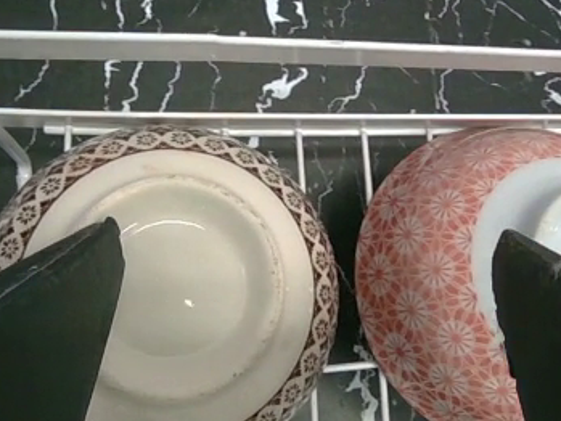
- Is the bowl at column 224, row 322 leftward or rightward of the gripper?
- Left
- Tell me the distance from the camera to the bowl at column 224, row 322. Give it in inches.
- ~5.9 in
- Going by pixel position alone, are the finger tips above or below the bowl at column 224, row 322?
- Above
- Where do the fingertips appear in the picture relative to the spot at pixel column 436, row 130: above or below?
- Below
